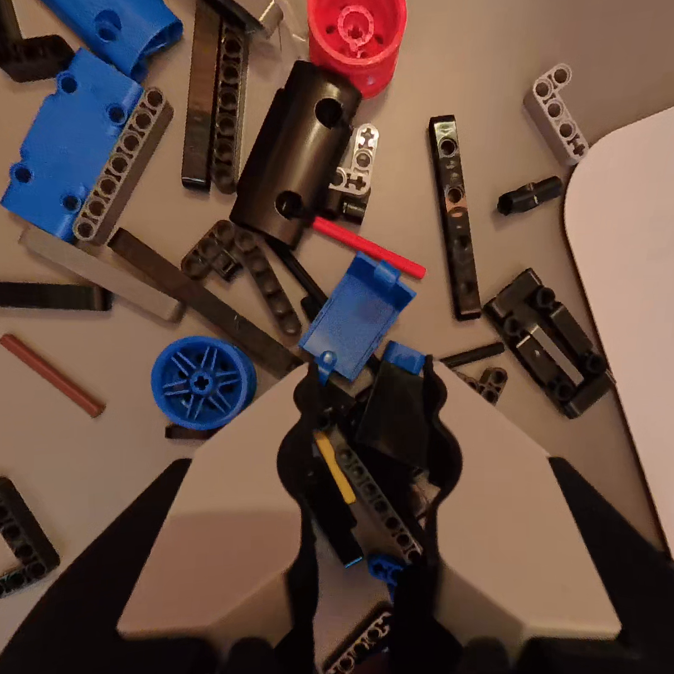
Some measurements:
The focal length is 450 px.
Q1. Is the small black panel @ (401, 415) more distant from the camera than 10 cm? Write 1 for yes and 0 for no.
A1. 1

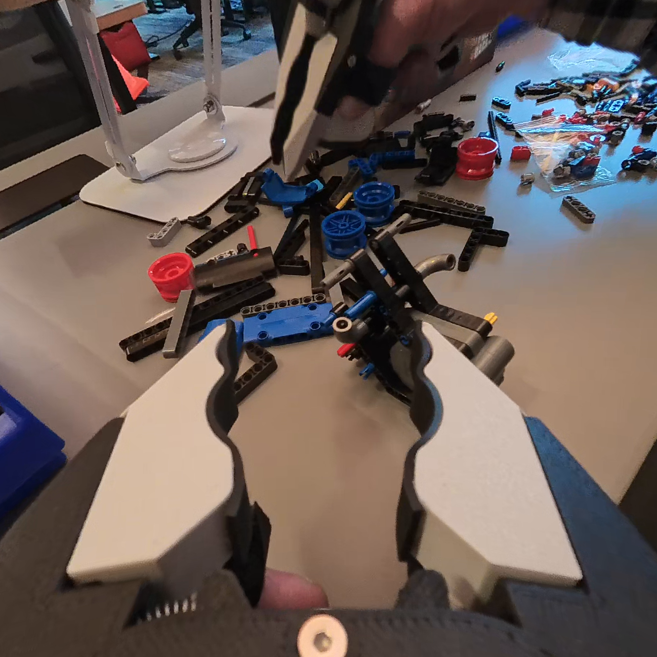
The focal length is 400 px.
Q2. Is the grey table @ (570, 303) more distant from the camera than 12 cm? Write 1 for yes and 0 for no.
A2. 1

